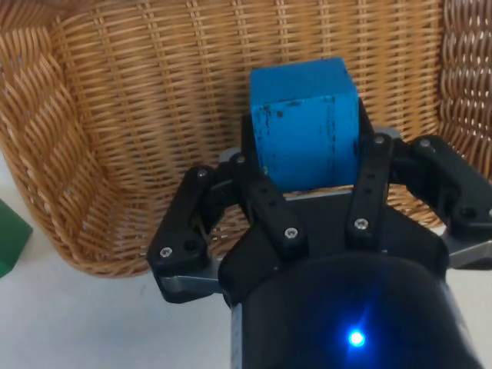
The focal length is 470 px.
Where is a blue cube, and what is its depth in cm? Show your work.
Pixel: (304, 103)
Opposite edges: (254, 132), (358, 118)
Span in the image = √((358 − 254)² + (132 − 118)²) = 105 px
Real span ≈ 4.2 cm
Distance from the camera = focal length × real span ÷ span in the image = 470 × 4.2 ÷ 105 = 18.8 cm
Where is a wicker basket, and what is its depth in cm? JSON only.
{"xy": [124, 94], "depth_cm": 30.0}
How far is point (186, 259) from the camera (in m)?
0.15
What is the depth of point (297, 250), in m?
0.13
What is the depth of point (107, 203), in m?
0.33
